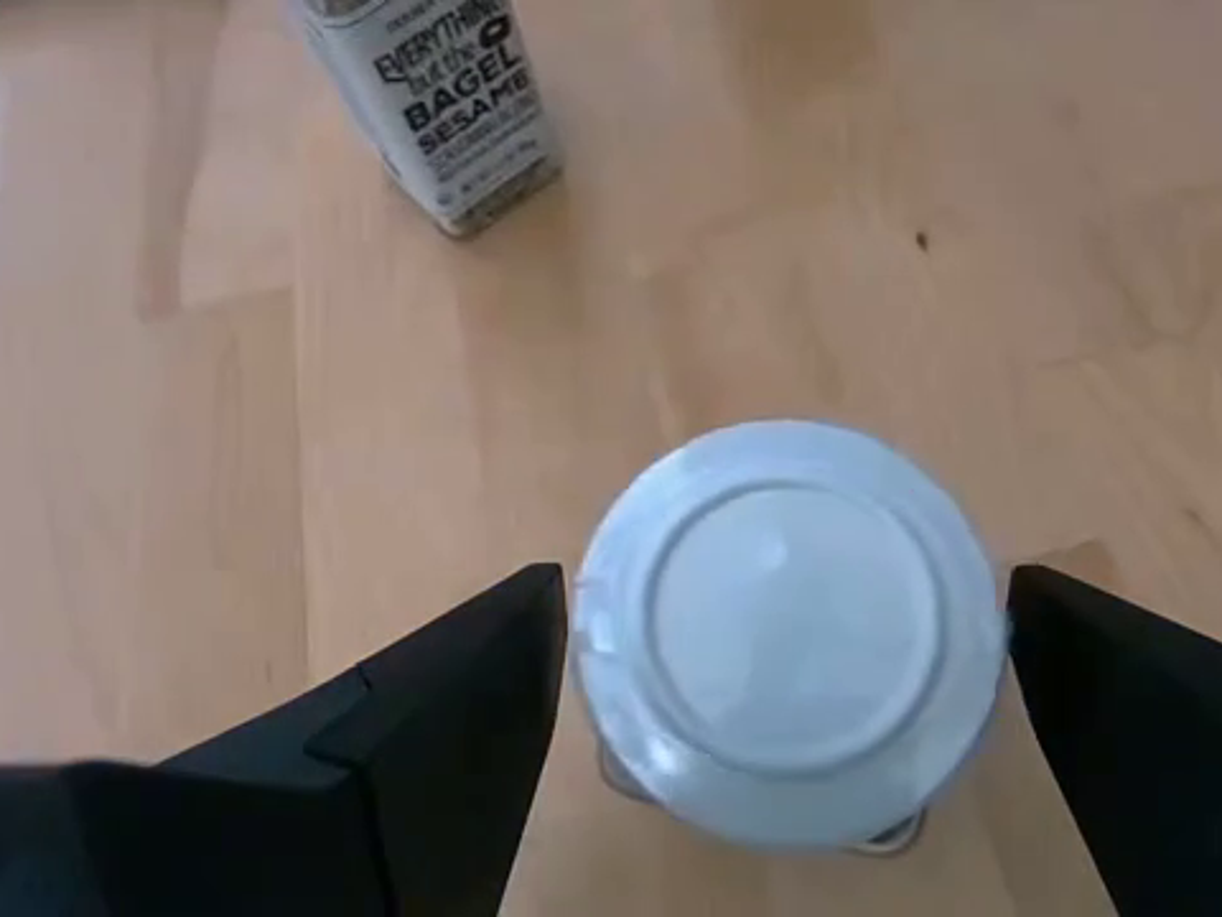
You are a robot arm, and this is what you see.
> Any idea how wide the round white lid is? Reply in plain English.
The width of the round white lid is 4 cm.
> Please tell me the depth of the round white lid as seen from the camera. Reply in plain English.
The estimated depth of the round white lid from the camera is 8 cm.
